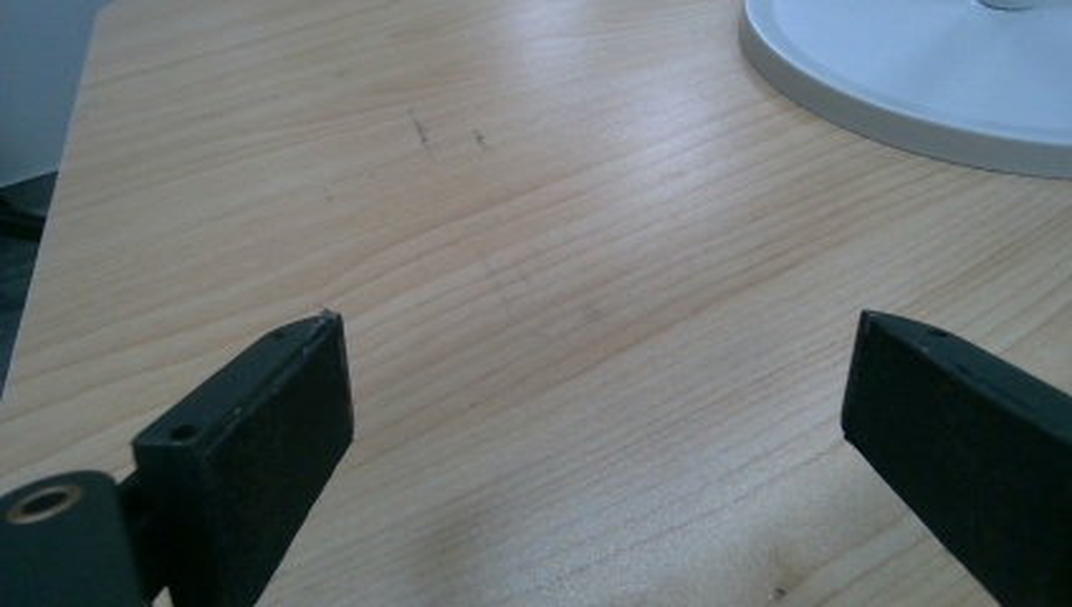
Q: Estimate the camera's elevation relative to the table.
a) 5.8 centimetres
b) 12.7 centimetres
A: b
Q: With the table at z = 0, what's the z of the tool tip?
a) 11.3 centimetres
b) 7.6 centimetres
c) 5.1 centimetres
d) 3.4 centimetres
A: d
